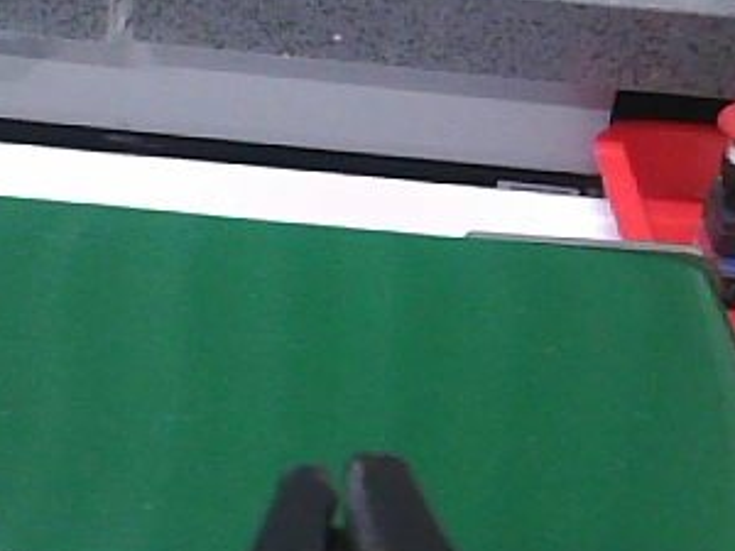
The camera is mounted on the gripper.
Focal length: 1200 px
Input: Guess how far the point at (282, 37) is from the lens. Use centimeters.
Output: 51.9cm
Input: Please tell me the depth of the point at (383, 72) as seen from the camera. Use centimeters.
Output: 53.4cm
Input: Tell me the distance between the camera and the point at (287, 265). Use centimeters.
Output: 35.3cm
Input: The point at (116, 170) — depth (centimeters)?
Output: 54.6cm
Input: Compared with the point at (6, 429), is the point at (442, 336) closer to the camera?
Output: Nope
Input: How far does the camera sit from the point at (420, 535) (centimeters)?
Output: 9.8cm
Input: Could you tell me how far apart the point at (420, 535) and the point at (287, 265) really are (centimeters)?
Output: 25.8cm
